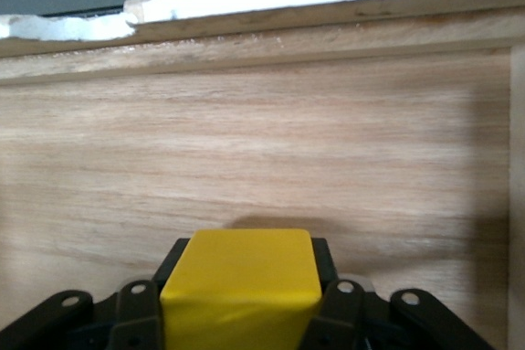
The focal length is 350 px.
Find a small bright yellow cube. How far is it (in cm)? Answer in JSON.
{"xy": [241, 294], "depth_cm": 10.3}
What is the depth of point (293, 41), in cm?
12.4
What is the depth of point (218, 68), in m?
0.167
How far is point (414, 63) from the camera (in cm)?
15.1
